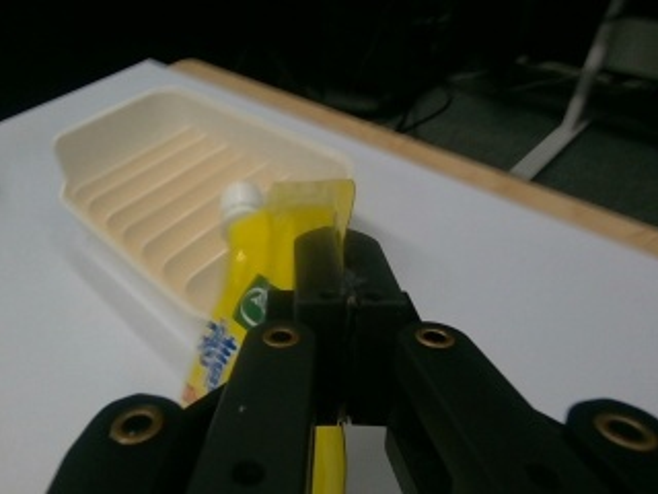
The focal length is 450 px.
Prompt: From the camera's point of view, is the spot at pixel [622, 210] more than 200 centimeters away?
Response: no

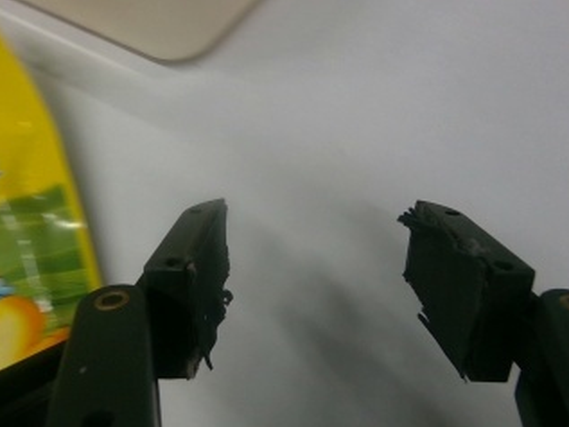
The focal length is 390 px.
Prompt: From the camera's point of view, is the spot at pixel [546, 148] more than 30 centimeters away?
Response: no

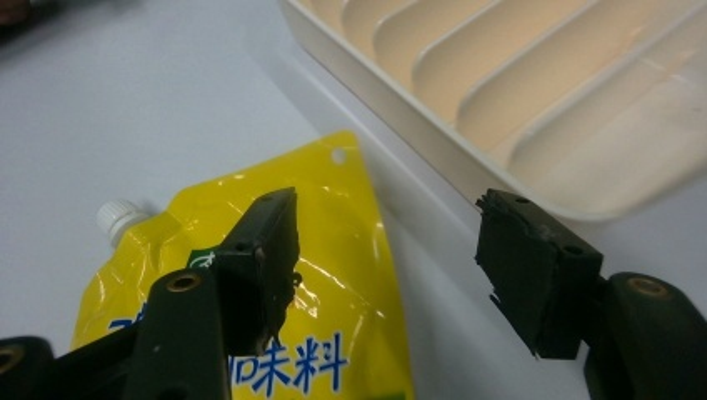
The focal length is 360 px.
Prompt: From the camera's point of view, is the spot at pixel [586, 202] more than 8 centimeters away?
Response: yes

